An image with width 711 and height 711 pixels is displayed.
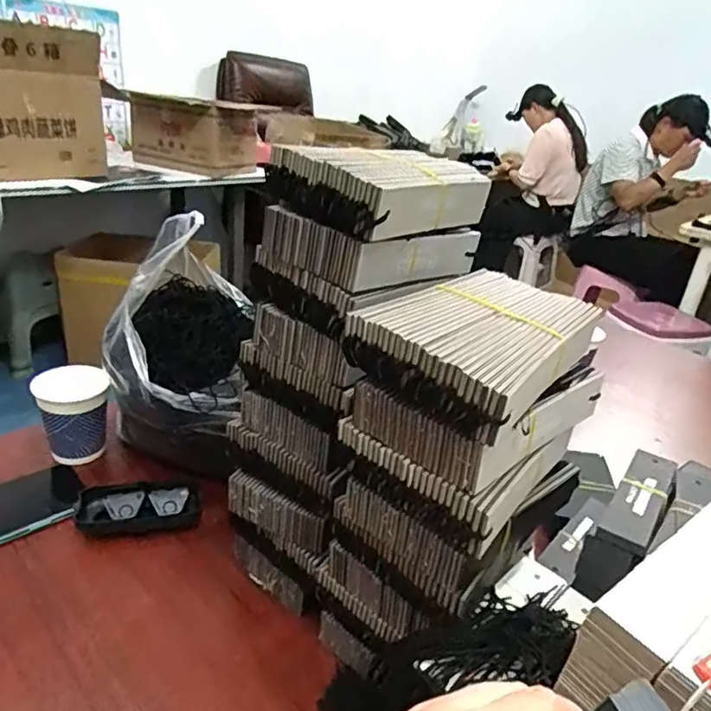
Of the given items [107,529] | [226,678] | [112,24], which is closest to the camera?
[226,678]

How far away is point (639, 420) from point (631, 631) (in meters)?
0.658

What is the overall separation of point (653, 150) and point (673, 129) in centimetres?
10.4

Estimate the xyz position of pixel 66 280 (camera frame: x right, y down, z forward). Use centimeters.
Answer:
(-108.5, -28.1, 215.4)

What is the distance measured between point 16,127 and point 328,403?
1691 millimetres

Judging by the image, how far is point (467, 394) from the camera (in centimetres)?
28.2

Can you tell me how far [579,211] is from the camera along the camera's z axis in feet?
8.928

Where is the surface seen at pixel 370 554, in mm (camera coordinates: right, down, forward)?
(10, 134, 388)

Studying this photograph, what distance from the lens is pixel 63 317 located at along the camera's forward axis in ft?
7.565

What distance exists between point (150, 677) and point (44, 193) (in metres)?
1.670

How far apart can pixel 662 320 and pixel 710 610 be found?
91.15 inches

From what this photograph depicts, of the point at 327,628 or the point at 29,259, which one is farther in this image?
the point at 29,259

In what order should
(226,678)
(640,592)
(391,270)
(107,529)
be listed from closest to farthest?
(640,592)
(391,270)
(226,678)
(107,529)

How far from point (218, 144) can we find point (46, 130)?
0.578 meters

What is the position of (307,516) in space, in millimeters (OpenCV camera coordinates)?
(-37, 123, 439)

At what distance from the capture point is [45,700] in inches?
15.62

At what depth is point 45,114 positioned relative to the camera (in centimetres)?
165.0

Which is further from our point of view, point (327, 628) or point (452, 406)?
point (327, 628)

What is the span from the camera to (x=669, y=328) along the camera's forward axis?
221.0 cm

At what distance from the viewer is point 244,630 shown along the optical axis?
45.8cm

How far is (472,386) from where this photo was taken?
27.9cm

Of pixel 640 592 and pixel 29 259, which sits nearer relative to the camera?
pixel 640 592

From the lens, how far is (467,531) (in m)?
0.312
